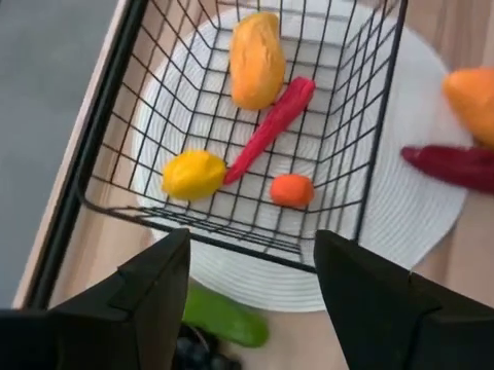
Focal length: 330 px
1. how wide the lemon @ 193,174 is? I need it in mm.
64 mm
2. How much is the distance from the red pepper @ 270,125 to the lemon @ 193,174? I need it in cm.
9.3 cm
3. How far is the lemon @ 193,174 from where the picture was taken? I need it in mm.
338 mm
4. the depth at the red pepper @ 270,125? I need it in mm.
344 mm
